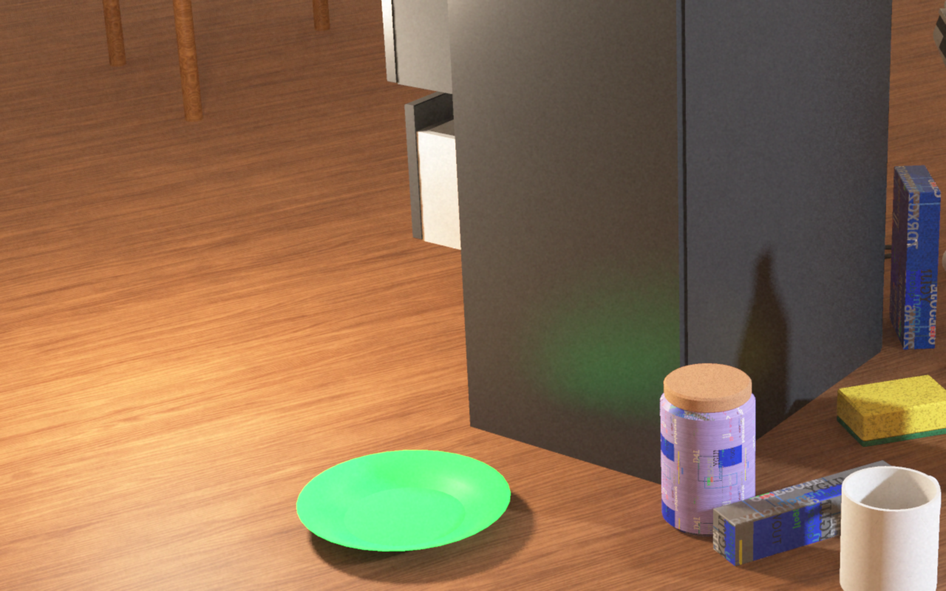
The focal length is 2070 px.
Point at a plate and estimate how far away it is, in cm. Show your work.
Position in the image: (403, 500)
Edges: (297, 508), (510, 493)
Apparent size = sqrt((510 - 297)^2 + (508 - 493)^2) = 214 px
Physical size ≈ 20.3 cm
Distance from the camera = focal length * physical size / apparent size = 2070 * 20.3 / 214 = 196.4 cm
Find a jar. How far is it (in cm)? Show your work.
Position in the image: (706, 444)
Edges: (707, 363), (707, 536)
Apparent size = 536 - 363 = 173 px
Physical size ≈ 16.0 cm
Distance from the camera = focal length * physical size / apparent size = 2070 * 16.0 / 173 = 191.4 cm
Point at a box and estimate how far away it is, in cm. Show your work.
Position in the image: (914, 256)
Edges: (912, 349), (917, 166)
Apparent size = sqrt((917 - 912)^2 + (349 - 166)^2) = 183 px
Physical size ≈ 20.2 cm
Distance from the camera = focal length * physical size / apparent size = 2070 * 20.2 / 183 = 228.5 cm
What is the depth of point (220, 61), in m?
3.529
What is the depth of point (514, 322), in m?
2.080
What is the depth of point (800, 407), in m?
2.169
